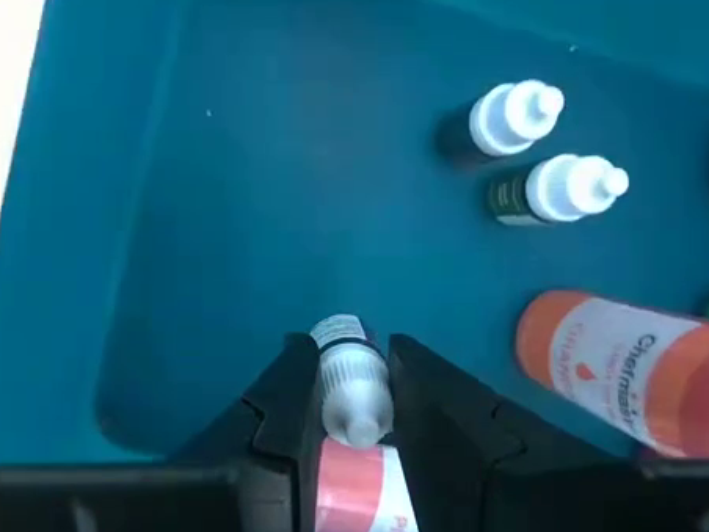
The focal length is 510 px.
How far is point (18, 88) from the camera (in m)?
0.150
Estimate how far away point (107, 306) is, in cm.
15.7
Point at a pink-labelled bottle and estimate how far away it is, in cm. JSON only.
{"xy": [690, 380], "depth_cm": 11.1}
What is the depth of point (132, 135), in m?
0.146
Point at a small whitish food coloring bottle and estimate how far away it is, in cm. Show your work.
Location: (573, 185)
Edges: (548, 160), (568, 221)
Size in pixels = sqrt((568 - 548)^2 + (221 - 160)^2) = 64 px
Actual size ≈ 1.8 cm
Depth = focal length * actual size / size in pixels = 510 * 1.8 / 64 = 14.3 cm
